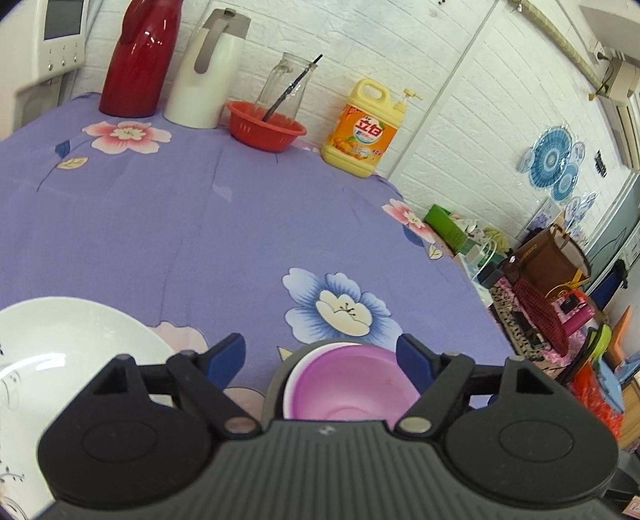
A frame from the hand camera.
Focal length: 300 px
Is the spot at column 495, row 134 more in the foreground than the spot at column 479, row 311? Yes or no?
Answer:
No
Can you measure the spot at column 326, row 16 to the spot at column 359, row 457 (mm)? No need to be exact. Leave out the unit.
Answer:
784
Tell me the distance between the camera and the spot at column 378, row 263. Measure in mm. No need to be exact. Leave out the unit.
Answer:
419
